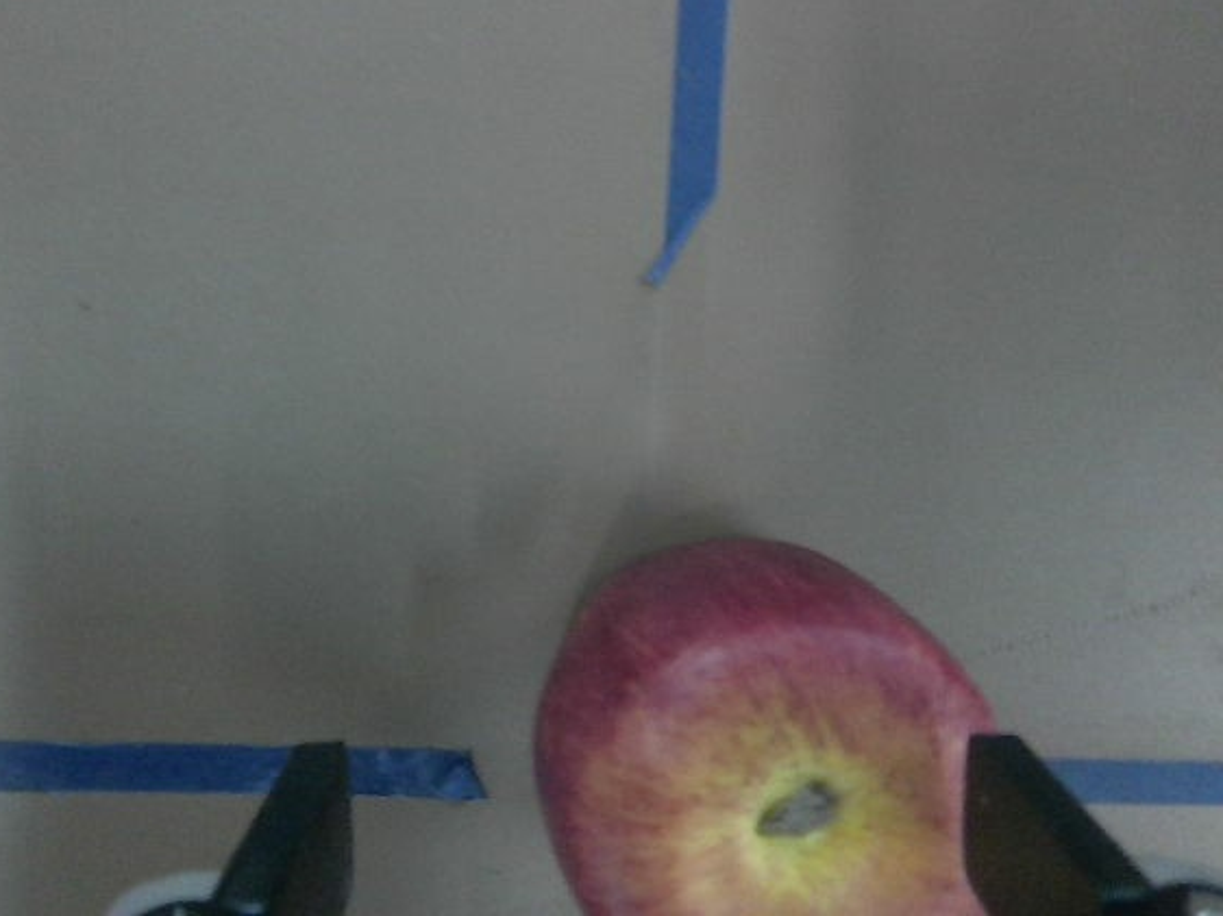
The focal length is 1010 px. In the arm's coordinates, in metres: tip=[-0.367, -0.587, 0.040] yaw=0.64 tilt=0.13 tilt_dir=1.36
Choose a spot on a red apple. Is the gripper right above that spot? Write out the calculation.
Red apple: at (751, 721)
Spot straight below the gripper: (649, 759)
Gap right in the image: about 0.014 m
Gap up in the image: about 0.008 m
Image right, in the arm's axes = (cos(yaw), sin(yaw)) = (cos(0.64), sin(0.64)) = (0.802, 0.597)
Image up, in the arm's axes = (-sin(yaw), cos(yaw)) = (-0.597, 0.802)
Move = gap right * image right + gap up * image up = 0.014 * (0.802, 0.597) + 0.008 * (-0.597, 0.802) = (0.006, 0.015) m
New position = tip + move = (-0.367, -0.587) + (0.006, 0.015) = (-0.361, -0.572) m
Distance to move = sqrt(0.006^2 + 0.015^2) = 0.016 m
Lined up (within 0.02 m)? 0.016 < 0.02, so yes
